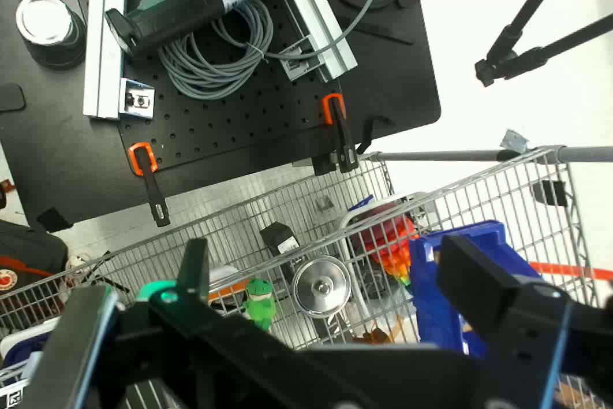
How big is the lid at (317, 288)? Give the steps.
Physical span ≈ 10.1 cm
Opposite edges: (295, 300), (348, 273)
Apparent span = √((348 − 295)² + (300 − 273)²) = 59 px
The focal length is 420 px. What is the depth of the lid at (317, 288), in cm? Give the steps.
Depth = focal length × physical span / apparent span = 420 × 10.1 / 59 = 71.9 cm
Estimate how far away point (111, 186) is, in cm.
56.5
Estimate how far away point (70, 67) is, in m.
0.536
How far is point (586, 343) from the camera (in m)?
0.118
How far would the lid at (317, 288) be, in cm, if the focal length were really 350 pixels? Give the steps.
Depth = focal length × physical span / apparent span = 350 × 10.1 / 59 = 59.9 cm
